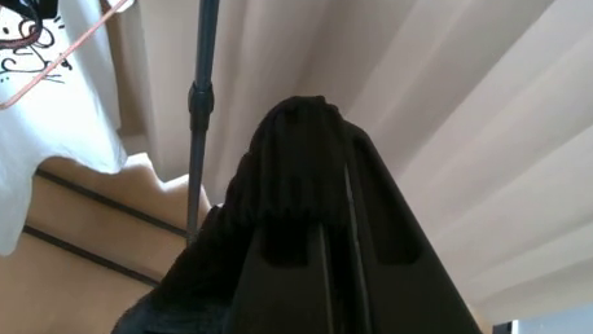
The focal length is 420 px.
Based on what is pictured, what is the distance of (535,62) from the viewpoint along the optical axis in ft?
1.91

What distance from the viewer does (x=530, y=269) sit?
1.10 m

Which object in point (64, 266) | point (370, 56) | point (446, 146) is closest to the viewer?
point (370, 56)

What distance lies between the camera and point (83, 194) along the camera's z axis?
1272mm

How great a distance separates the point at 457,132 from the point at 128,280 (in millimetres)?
960

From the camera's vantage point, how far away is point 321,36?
0.72m

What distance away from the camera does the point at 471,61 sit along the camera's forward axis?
2.040ft

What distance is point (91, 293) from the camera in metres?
1.16

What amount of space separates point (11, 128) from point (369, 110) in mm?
663

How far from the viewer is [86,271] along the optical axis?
118.0cm

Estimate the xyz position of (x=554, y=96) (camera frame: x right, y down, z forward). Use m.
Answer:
(0.387, -0.106, 0.628)

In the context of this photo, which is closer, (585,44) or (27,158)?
(585,44)

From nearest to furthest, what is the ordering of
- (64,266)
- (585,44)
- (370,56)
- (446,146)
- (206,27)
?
(206,27) → (585,44) → (370,56) → (446,146) → (64,266)

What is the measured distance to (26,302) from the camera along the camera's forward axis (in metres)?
1.11

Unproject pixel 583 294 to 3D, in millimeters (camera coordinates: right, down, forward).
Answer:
(706, 313, 1047)

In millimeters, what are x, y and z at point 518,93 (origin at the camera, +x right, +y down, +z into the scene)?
(338, -111, 638)

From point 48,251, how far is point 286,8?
0.98m

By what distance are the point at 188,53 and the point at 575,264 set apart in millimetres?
1014

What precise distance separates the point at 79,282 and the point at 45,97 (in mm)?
618

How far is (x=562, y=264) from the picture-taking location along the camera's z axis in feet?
3.35

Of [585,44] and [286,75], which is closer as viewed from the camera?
[585,44]

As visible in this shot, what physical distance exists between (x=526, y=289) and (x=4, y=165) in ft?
4.24

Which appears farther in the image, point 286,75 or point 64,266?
point 64,266
